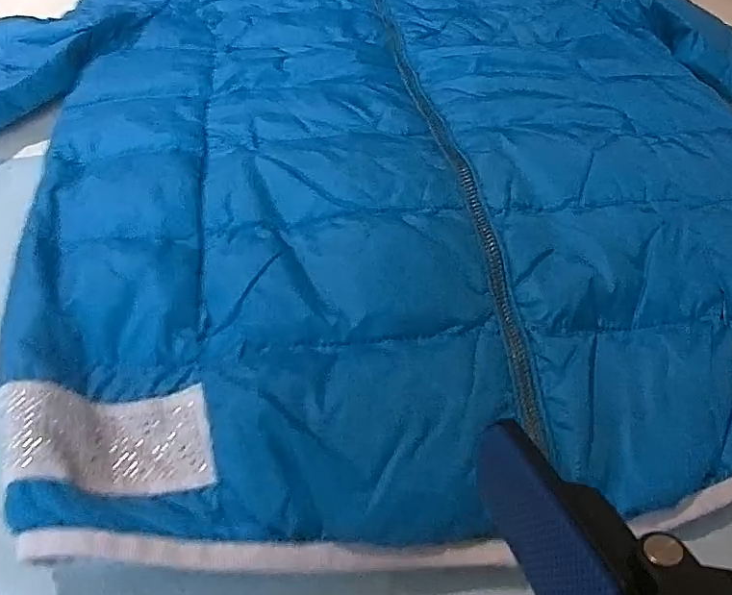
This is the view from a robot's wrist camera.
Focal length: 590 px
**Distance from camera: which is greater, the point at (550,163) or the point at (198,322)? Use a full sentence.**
Of the point at (550,163) and the point at (198,322), the one farther from the camera is the point at (550,163).

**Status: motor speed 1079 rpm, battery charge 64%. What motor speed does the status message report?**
1079 rpm

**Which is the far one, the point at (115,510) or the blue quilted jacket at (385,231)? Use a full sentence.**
Between the point at (115,510) and the blue quilted jacket at (385,231), the greater distance from the camera belongs to the blue quilted jacket at (385,231).

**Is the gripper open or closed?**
It cannot be determined with certainty, because only part of the gripper is visible at the edge of the photo.

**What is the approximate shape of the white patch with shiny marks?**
The white patch is roughly rectangular.

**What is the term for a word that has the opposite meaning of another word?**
An antonym

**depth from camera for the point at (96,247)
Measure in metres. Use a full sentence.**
Measured from the camera, the point at (96,247) is 0.278 m away.

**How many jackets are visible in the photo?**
There is one jacket visible.

